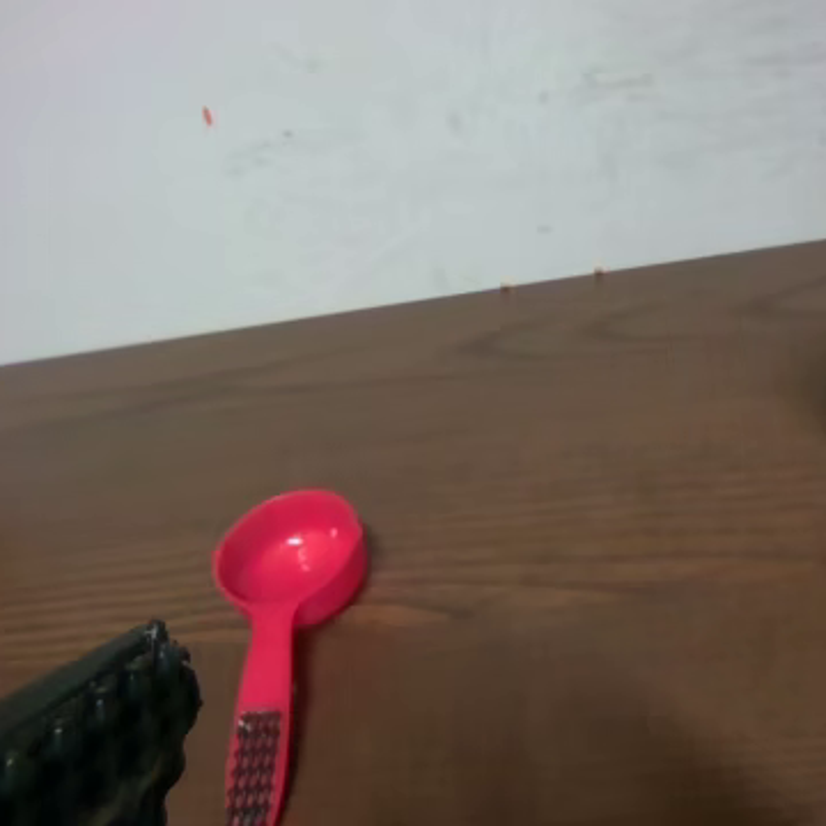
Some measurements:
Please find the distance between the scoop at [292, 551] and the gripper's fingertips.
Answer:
I estimate 28.1 cm.
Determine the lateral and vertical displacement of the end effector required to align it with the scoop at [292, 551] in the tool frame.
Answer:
Move the gripper 10.9 cm to the left and 14.1 cm down.
